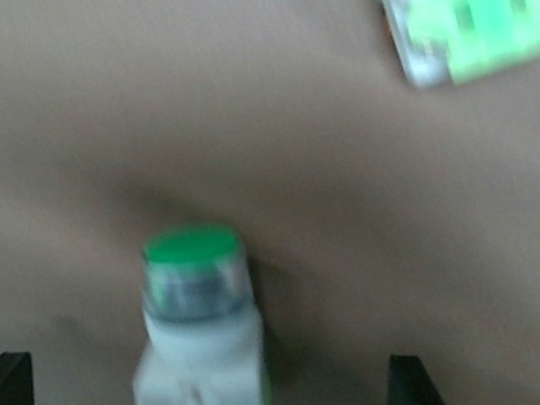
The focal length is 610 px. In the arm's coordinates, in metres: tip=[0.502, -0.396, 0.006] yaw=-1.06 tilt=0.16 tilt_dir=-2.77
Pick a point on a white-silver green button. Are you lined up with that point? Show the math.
White-silver green button: pixel (199, 360)
Spot straight below the gripper: (212, 369)
Gap right in the image ≈ -0.002 m
Gap up in the image ≈ 0.013 m
Image right, in the arm's axes = (cos(yaw), sin(yaw)) = (cos(-1.06), sin(-1.06)) = (0.489, -0.872)
Image up, in the arm's axes = (-sin(yaw), cos(yaw)) = (0.872, 0.489)
Move = gap right × image right + gap up × image up = -0.002 × (0.489, -0.872) + 0.013 × (0.872, 0.489) = (0.010, 0.008) m
New position = tip + move = (0.502, -0.396) + (0.010, 0.008) = (0.512, -0.388) m
Length of the move = √(0.010² + 0.008²) = 0.013 m
Lined up (within 0.02 m)? 0.013 < 0.02, so yes
